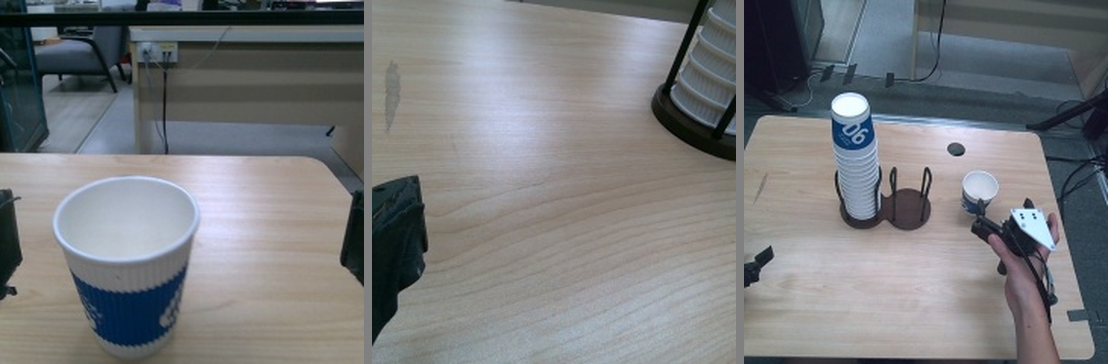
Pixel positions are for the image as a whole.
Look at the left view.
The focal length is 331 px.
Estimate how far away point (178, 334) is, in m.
0.22
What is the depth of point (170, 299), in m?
0.18
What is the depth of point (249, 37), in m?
1.32
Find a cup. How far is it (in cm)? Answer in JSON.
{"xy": [128, 261], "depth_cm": 15.0}
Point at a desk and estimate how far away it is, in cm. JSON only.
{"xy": [287, 76], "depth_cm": 138.9}
